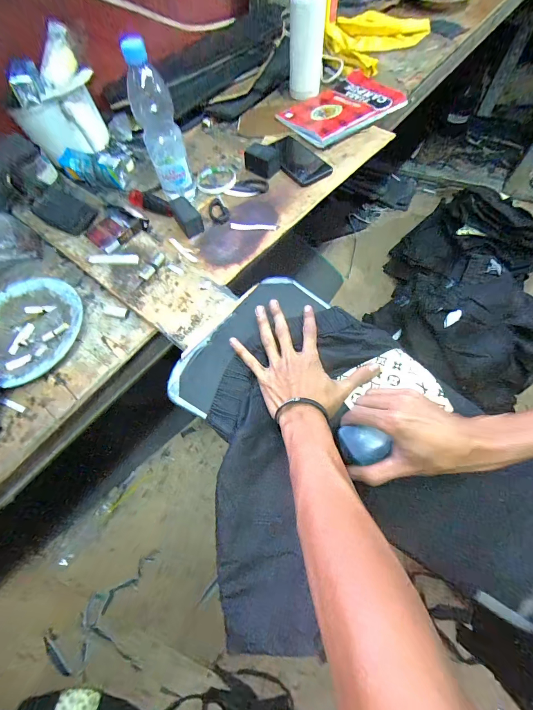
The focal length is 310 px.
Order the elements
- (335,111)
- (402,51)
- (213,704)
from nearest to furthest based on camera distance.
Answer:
(335,111), (402,51), (213,704)

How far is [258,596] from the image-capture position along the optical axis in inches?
13.71

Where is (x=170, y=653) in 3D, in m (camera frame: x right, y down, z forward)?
(-0.297, 0.919, 0.941)

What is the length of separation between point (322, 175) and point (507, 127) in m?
1.74

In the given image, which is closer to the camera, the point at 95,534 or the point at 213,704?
the point at 213,704

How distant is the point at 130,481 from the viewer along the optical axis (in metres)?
1.14

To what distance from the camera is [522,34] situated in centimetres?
131.6

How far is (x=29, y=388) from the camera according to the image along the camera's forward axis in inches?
18.51

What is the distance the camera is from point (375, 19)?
2.716 ft

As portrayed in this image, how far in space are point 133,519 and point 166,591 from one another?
26.0 cm

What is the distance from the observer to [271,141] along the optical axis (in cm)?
67.5

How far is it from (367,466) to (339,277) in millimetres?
1244

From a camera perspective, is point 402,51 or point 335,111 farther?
point 402,51

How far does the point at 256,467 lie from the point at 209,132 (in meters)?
0.75

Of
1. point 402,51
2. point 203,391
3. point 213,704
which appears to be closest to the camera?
point 203,391

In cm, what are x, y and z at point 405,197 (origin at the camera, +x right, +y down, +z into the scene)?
(73.6, -83.4, 161.5)

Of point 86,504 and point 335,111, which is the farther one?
point 86,504

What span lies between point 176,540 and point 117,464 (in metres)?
0.35

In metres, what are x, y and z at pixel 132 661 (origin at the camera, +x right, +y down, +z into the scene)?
(-0.410, 0.939, 0.933)

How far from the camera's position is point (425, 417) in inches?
12.25

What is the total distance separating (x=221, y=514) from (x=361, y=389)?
240 mm

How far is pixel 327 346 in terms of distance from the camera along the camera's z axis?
43.8cm

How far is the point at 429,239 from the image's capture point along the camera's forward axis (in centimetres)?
129.5
